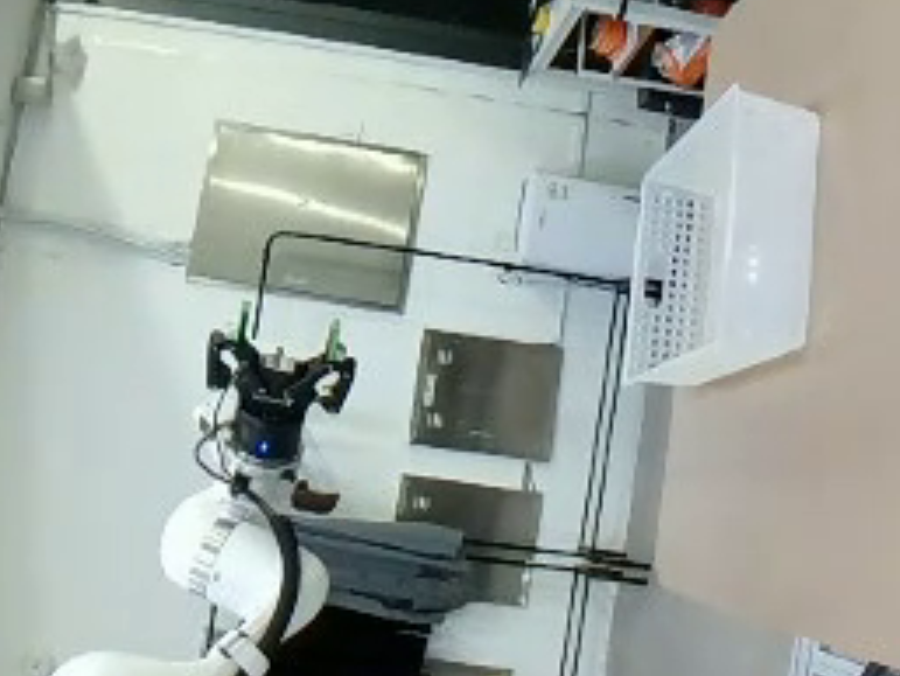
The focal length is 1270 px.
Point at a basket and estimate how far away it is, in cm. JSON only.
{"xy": [733, 243], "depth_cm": 94.1}
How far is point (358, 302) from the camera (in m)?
4.21
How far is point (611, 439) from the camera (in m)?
4.21
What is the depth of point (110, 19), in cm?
425.9
